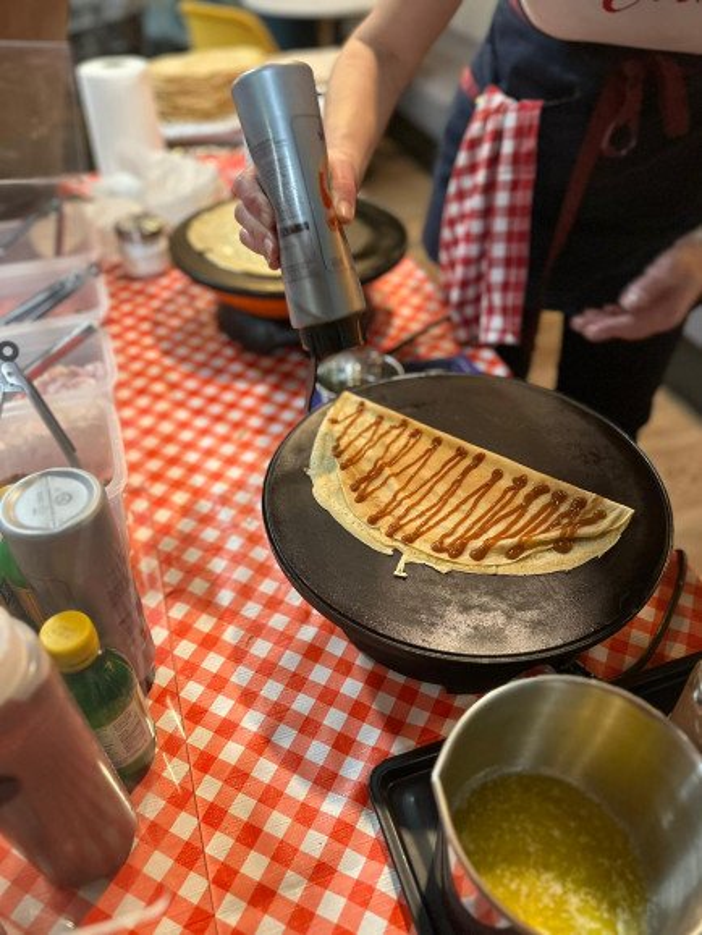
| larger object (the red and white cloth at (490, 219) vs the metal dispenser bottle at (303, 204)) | red and white cloth |
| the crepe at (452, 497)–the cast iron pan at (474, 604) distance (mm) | 148 |
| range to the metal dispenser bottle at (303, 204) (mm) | 916 |
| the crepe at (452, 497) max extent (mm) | 302 |
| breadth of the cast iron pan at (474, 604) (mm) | 345 |
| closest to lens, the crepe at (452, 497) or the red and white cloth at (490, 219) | crepe |
